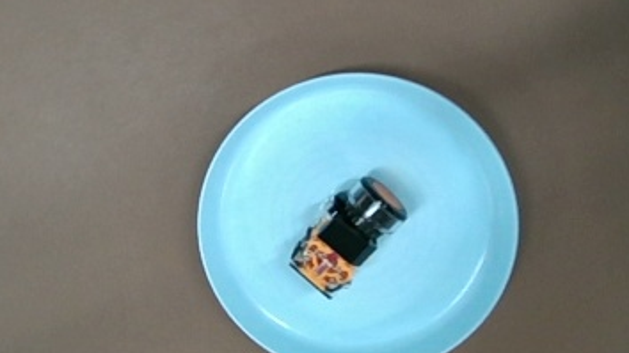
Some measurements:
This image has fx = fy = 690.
For a two-finger grasp, how wide is the light blue plate at 334,130?
Answer: About 18.5 cm.
How far does the light blue plate at 334,130 lie from the point of view of this shot?
Answer: About 39.7 cm.
